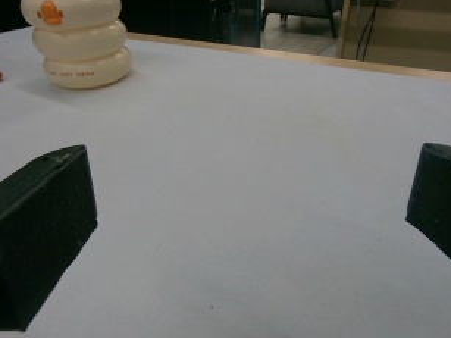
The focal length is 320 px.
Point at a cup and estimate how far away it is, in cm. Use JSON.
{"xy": [72, 12], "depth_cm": 32.0}
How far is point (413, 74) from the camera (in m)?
0.404
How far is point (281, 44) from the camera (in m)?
3.065
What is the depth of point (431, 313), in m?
0.139
